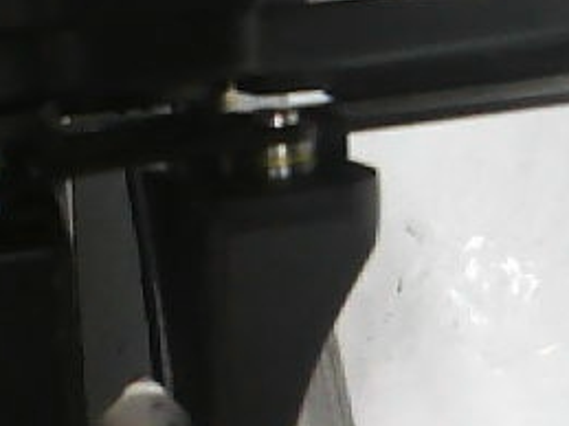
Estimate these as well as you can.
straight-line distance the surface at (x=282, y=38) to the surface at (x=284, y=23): 2 millimeters
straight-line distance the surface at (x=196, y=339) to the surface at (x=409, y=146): 201 millimeters
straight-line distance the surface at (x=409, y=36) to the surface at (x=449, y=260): 170 millimeters
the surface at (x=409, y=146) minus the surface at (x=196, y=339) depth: 192 millimeters
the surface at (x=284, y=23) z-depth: 137 millimeters
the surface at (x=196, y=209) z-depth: 130 millimeters
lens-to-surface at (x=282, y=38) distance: 137 millimeters
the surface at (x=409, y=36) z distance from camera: 144 millimeters
